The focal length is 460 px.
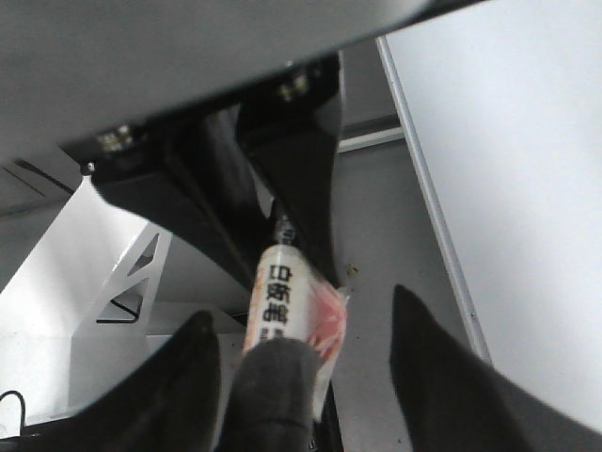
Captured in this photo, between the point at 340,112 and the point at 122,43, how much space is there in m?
0.05

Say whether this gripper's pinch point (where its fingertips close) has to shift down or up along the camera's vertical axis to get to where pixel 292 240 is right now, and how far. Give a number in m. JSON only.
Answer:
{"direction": "up", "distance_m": 0.024}

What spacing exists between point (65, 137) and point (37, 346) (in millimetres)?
490

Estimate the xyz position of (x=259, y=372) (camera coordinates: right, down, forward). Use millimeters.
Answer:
(-9, 36, 106)

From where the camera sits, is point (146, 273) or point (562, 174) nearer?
point (562, 174)

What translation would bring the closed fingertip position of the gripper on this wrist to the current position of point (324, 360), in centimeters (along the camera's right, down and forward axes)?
(0.4, 0.7, 0.9)

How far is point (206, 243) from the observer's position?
5.69 inches

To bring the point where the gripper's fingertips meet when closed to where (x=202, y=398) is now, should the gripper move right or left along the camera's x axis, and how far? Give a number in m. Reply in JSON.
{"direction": "left", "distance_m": 0.023}

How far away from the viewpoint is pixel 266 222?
5.97 inches

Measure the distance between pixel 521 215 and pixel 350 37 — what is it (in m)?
0.36

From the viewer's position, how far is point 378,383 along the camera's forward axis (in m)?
1.06

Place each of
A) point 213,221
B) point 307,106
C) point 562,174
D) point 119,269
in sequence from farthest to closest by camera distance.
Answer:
point 119,269 > point 562,174 > point 213,221 > point 307,106

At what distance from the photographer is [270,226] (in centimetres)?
14.9

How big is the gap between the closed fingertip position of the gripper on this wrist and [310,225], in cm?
3.6

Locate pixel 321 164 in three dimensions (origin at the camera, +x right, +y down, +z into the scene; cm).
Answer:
(0.6, -1.3, 11.8)

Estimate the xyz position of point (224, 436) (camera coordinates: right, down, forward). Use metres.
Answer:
(-0.015, 0.045, 0.094)

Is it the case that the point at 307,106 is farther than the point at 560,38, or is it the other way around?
the point at 560,38

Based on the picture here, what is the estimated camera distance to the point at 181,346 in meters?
0.09

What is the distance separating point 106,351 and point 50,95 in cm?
52.1

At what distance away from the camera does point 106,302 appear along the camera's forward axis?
51.0cm

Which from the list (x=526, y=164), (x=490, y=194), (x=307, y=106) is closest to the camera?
(x=307, y=106)

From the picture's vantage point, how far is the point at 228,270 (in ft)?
0.52

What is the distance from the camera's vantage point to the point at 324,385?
12.9 centimetres

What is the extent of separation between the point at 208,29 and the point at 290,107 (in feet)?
0.14

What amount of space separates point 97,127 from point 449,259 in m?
0.42

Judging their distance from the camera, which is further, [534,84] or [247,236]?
[534,84]

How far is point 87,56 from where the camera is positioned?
0.07 m
